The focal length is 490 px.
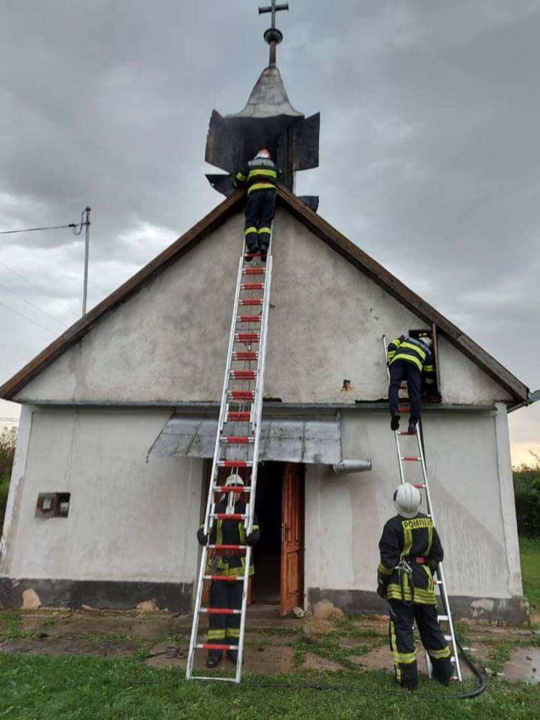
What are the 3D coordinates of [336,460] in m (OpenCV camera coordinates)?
(0.82, 1.26, 6.16)

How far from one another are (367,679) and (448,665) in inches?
28.1

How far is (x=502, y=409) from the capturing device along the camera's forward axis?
6648 mm

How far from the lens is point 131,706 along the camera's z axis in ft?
12.1

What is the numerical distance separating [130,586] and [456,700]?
435 centimetres

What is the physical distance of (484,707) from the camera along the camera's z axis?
149 inches

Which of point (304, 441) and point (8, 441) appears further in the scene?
point (8, 441)

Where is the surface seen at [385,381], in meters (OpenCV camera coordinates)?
(1.61, 0.30, 6.88)

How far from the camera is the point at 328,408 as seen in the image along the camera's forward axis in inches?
274

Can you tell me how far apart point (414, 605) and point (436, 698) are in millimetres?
677

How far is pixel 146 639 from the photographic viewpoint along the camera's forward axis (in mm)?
5602

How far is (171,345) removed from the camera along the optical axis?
7441mm

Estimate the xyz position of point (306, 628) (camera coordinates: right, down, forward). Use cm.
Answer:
(45, 327, 602)

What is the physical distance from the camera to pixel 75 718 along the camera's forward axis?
351 cm

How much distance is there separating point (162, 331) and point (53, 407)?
6.45 feet

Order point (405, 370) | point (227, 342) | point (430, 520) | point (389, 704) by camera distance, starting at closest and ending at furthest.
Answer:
point (389, 704)
point (430, 520)
point (405, 370)
point (227, 342)

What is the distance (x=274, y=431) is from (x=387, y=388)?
5.55ft

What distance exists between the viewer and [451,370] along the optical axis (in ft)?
22.2

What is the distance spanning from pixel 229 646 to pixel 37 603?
388cm

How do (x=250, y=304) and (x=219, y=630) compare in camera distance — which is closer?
(x=219, y=630)

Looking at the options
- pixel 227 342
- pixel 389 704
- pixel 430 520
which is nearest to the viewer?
pixel 389 704

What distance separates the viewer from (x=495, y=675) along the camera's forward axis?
15.1 feet

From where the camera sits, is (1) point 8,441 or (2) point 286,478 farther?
(1) point 8,441
